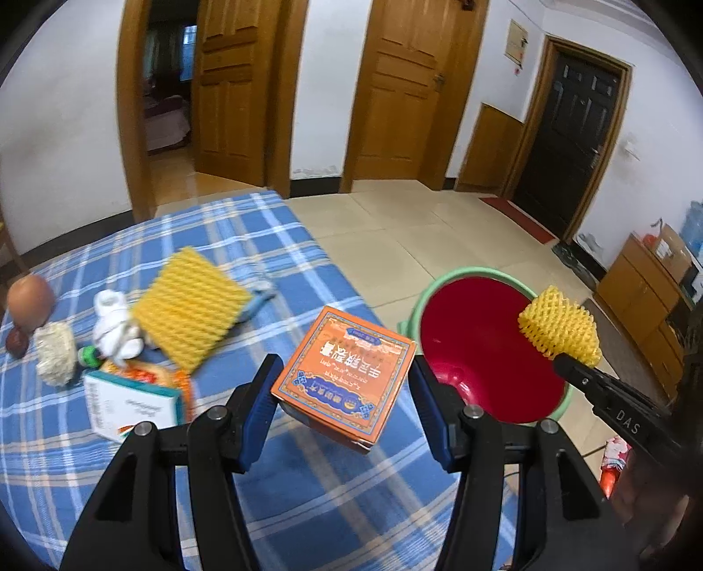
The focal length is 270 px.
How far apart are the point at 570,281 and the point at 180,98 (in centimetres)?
451.5

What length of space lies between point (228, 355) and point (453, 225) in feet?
5.776

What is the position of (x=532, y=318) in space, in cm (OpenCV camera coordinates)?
(15.7, 2.4, 19.2)

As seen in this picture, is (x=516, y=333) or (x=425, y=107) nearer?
(x=516, y=333)

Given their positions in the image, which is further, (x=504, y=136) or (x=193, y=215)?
(x=504, y=136)

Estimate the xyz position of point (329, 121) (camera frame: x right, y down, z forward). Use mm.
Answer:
(-113, -993, 1364)

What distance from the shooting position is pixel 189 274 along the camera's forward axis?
19.0cm

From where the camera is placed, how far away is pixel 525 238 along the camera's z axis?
182.9 centimetres

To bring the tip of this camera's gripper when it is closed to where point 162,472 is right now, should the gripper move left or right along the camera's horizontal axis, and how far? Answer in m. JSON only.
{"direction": "left", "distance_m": 0.055}

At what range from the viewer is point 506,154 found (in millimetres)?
2141

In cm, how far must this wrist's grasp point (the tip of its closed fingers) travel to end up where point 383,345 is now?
2.9

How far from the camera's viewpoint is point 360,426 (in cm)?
8.7

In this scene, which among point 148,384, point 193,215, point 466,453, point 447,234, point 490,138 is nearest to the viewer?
point 466,453

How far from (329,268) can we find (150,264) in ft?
0.747

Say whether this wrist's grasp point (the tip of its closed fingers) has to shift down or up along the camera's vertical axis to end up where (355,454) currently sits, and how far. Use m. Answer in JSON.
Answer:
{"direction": "down", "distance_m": 0.082}

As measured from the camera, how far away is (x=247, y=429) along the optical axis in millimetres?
70

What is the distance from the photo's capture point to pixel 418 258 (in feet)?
4.427

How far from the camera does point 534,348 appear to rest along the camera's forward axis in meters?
0.345

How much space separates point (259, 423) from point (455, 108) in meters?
2.313

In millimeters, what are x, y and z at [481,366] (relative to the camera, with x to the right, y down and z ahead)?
(258, 148, 465)

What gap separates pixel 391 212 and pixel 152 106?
3289 millimetres

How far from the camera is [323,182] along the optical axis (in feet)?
5.393

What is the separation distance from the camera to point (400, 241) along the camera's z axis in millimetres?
1431

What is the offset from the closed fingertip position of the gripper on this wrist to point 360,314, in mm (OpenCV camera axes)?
(12, -12, 133)

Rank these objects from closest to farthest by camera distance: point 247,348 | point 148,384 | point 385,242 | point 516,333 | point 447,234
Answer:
point 148,384 < point 247,348 < point 516,333 < point 385,242 < point 447,234

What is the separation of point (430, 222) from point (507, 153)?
1.485 m

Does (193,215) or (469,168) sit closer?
(193,215)
